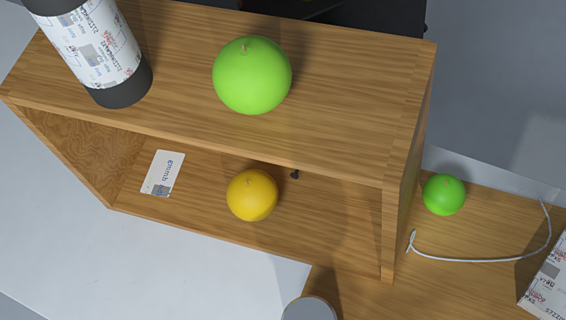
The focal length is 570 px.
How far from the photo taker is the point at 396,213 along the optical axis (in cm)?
61.3

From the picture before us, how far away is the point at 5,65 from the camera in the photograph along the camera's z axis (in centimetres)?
119.2

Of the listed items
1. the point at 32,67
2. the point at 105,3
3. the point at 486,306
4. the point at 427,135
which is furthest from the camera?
the point at 427,135

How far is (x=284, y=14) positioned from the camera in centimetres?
180.3

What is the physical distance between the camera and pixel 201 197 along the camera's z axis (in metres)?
0.946

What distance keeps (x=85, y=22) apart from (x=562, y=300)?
68.7 cm

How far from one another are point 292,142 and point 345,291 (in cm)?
34.3

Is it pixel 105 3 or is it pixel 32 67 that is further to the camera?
pixel 32 67

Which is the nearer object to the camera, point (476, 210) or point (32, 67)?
point (32, 67)

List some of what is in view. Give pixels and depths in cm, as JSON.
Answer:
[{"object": "card", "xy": [162, 173], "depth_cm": 97.9}]

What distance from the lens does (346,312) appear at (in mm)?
835

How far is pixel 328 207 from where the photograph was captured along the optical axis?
90.3cm

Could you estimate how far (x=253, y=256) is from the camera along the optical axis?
0.903 metres

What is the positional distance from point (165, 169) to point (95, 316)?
0.262m

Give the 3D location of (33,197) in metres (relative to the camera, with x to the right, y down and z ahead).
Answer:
(-0.444, 0.067, 1.017)

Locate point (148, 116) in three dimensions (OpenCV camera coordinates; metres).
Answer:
(-0.151, -0.049, 0.641)

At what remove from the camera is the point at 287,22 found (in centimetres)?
68.1

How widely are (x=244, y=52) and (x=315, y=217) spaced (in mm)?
397
